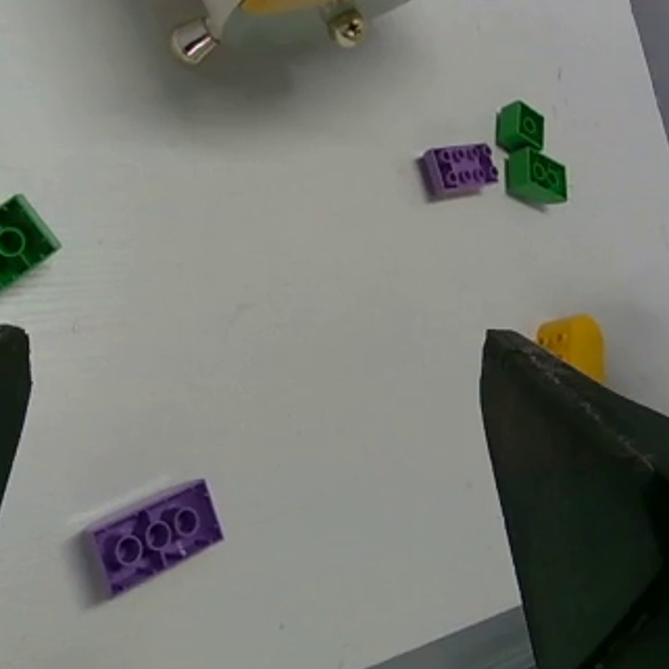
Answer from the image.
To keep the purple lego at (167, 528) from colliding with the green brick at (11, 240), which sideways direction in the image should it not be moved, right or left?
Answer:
left
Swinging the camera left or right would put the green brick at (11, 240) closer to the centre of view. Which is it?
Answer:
left
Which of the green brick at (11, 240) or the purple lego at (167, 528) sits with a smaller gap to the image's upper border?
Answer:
the green brick
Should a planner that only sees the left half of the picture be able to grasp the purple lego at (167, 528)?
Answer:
yes
